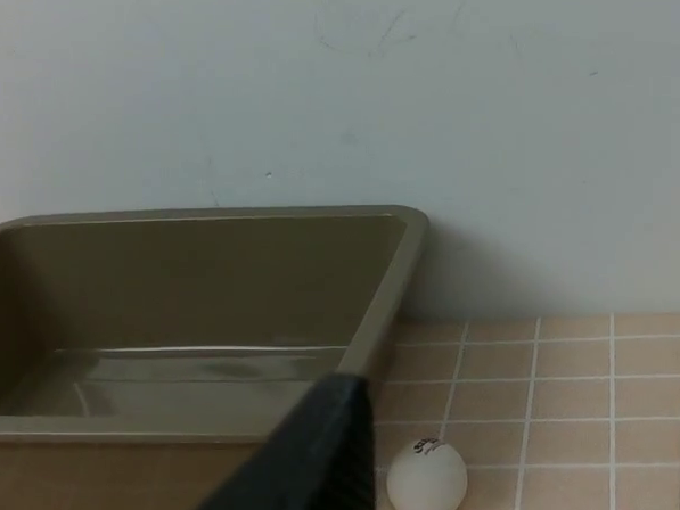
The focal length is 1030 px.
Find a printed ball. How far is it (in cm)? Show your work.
Position in the image: (427, 468)
Edge pixels: (399, 453), (455, 509)
Size in the image = √((455 − 399)² + (509 − 453)²) = 79 px
Physical size ≈ 3.9 cm
Depth = focal length × physical size ÷ size in the image = 1030 × 3.9 ÷ 79 = 50.8 cm
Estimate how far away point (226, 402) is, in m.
0.631
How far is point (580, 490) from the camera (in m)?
0.531
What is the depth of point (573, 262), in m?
0.671
